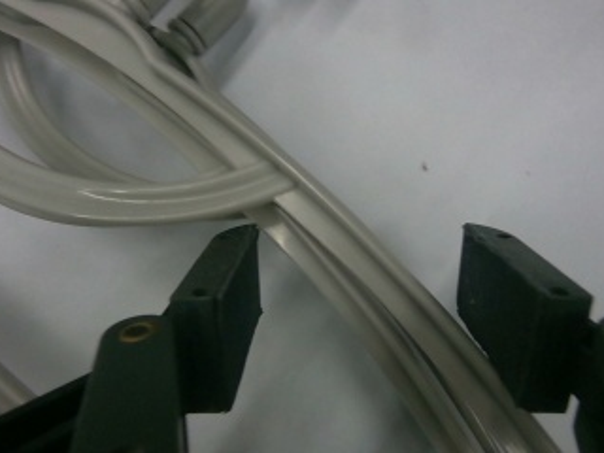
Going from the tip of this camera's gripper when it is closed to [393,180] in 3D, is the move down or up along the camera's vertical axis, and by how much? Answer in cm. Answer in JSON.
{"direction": "up", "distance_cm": 2.3}

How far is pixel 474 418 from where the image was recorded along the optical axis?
9.2 cm

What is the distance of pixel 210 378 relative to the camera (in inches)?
2.88

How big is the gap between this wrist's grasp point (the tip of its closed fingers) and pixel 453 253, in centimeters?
3.6

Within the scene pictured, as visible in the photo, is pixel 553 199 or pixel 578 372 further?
pixel 553 199

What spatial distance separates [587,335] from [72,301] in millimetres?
144

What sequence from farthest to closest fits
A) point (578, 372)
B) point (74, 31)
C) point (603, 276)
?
point (603, 276), point (74, 31), point (578, 372)

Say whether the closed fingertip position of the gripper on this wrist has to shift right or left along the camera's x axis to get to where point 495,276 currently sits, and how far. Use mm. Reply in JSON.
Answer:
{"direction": "right", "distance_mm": 24}

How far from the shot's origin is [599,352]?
6.2 centimetres

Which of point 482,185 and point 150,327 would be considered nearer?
point 150,327

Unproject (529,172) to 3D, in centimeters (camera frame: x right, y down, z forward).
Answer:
(7.5, -1.8, 13.0)

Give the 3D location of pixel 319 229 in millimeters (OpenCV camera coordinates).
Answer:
(5, 1, 101)

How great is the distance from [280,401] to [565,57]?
0.485 ft

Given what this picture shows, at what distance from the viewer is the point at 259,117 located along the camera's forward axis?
0.140 m

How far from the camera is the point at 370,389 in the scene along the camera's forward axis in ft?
0.413

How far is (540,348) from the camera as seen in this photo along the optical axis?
0.227ft

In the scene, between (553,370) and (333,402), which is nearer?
(553,370)

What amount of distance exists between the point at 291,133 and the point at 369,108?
0.090ft

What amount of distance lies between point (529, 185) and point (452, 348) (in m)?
0.068

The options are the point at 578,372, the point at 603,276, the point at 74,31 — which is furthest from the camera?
the point at 603,276

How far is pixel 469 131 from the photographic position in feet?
0.437

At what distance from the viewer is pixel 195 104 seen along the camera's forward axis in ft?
0.361

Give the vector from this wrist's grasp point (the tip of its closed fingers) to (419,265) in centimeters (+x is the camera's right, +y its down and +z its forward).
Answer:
(2.1, 0.5, 1.7)

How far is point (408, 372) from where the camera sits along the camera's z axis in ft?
0.327

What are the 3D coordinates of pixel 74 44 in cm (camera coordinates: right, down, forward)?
(-5.9, -4.8, 11.1)

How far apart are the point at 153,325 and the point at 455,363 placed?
2.61 inches
